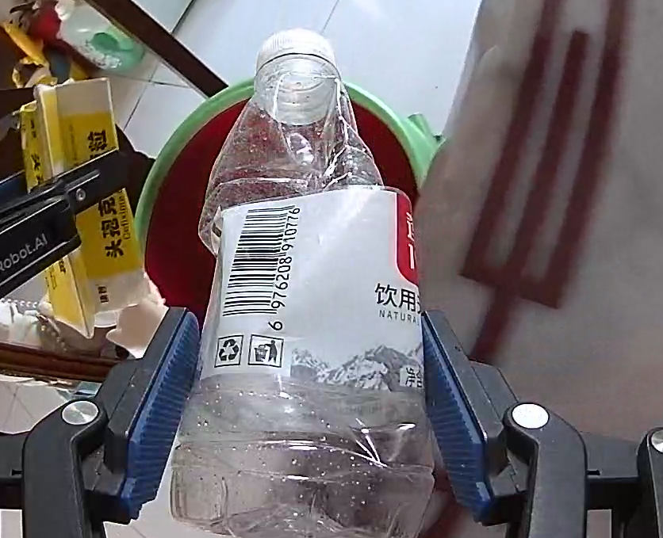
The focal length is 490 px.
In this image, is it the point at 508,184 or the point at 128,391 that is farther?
the point at 508,184

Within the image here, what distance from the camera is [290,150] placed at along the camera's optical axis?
5.37 inches

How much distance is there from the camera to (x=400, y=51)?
1.087 m

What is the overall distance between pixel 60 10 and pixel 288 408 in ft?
5.601

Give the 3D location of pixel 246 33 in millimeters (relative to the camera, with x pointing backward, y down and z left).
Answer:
(-1304, -687, 248)

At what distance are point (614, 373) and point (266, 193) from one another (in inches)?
5.43

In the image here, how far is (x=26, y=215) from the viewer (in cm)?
13.2

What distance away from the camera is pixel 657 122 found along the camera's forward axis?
0.537ft

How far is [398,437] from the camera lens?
0.338ft

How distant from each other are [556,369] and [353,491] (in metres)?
0.102

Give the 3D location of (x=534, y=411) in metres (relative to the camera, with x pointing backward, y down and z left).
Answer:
(-0.082, 0.027, -0.037)

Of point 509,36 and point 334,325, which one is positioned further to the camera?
point 509,36

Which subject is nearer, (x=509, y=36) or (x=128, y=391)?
(x=128, y=391)

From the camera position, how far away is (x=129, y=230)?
0.729ft

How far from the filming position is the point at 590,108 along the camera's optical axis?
0.177 m

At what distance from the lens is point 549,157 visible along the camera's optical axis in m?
0.181

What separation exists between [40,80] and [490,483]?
1866mm
